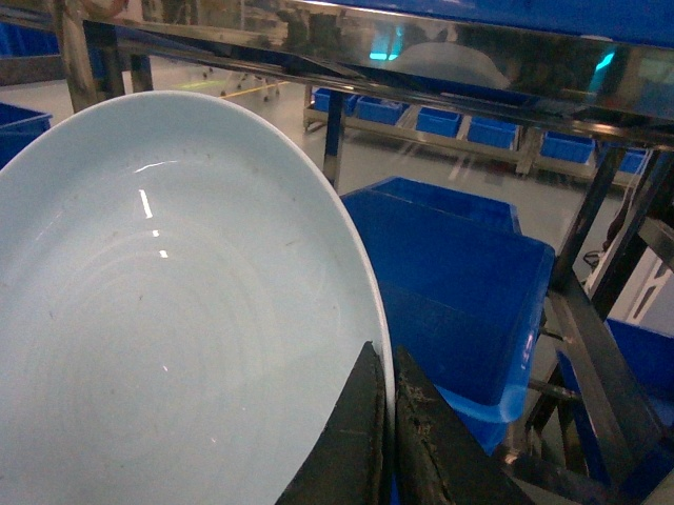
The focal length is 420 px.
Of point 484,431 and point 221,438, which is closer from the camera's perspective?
point 221,438

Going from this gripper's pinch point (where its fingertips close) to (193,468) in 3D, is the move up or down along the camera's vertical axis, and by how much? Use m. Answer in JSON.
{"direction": "down", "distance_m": 0.034}

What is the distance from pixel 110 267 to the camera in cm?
14.4

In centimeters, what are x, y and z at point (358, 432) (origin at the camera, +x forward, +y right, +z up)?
(7.0, 0.2, -2.9)

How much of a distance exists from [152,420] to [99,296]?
0.048m

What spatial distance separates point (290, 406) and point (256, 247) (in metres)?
0.047

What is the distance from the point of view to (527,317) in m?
0.459

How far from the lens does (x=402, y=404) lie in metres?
0.079

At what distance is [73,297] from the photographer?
0.145m

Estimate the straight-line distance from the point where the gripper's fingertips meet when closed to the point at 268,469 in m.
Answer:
0.043

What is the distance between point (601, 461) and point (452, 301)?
0.319 metres

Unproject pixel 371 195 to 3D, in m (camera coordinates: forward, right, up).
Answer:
(0.777, 0.051, 0.122)

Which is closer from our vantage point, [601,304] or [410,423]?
[410,423]

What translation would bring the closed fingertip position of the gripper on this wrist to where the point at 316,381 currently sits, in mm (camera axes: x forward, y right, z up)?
(4, -16, -7)

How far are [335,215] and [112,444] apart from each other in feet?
0.321

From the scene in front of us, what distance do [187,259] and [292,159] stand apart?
0.174 feet

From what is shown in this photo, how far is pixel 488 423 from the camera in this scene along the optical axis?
0.966 feet

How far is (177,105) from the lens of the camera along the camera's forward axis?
0.124m

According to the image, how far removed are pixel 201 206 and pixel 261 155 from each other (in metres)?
0.031

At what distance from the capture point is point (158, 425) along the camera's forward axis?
0.122 meters

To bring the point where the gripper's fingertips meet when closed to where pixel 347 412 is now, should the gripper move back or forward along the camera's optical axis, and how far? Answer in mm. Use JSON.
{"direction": "back", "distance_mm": 27}

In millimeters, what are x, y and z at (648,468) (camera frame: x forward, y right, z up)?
(467, 338, -230)

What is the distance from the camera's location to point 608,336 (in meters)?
0.732

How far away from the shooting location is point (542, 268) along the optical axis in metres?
0.581

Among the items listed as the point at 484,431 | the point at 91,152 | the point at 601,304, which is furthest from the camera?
the point at 601,304

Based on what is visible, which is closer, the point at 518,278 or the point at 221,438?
the point at 221,438

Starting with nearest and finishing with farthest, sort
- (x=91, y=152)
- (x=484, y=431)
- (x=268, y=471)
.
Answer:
(x=268, y=471)
(x=91, y=152)
(x=484, y=431)
